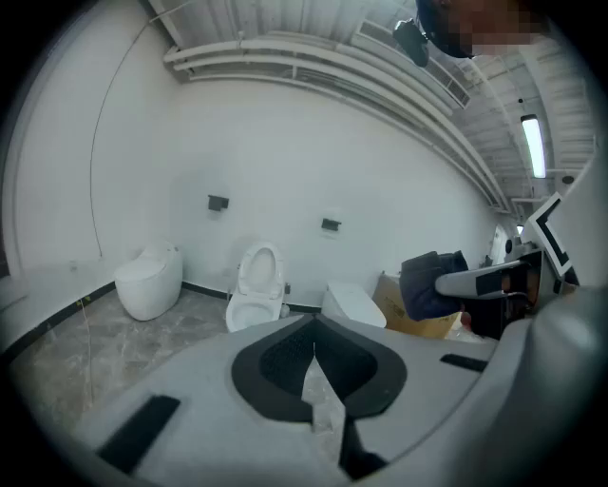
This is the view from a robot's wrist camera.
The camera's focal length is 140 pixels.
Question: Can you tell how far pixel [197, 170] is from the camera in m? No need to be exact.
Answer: 1.2

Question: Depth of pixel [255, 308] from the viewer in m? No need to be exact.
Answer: 1.0

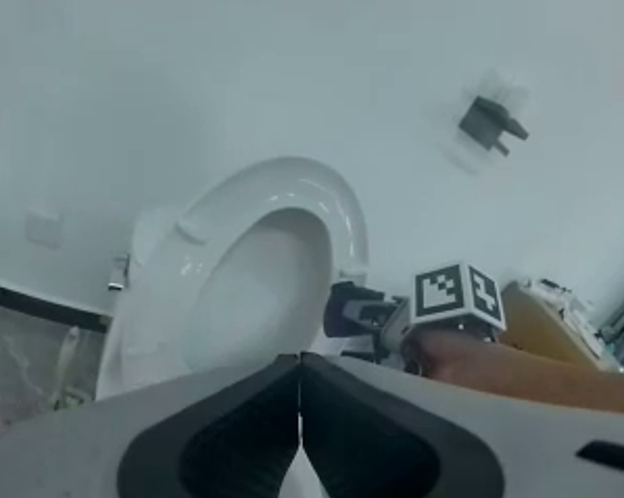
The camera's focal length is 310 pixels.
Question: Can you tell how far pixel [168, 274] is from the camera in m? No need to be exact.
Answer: 0.4

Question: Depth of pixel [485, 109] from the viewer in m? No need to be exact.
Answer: 0.7

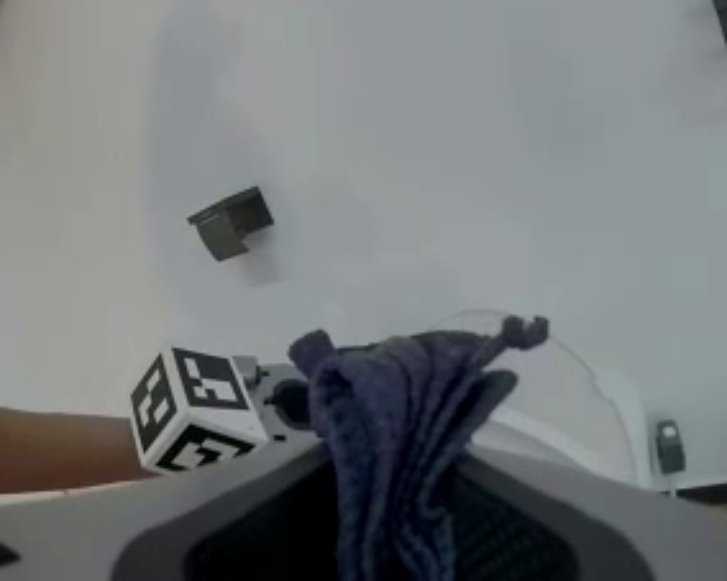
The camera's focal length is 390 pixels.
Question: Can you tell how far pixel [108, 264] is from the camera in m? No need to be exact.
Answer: 1.4

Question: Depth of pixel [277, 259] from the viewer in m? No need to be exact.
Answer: 1.0

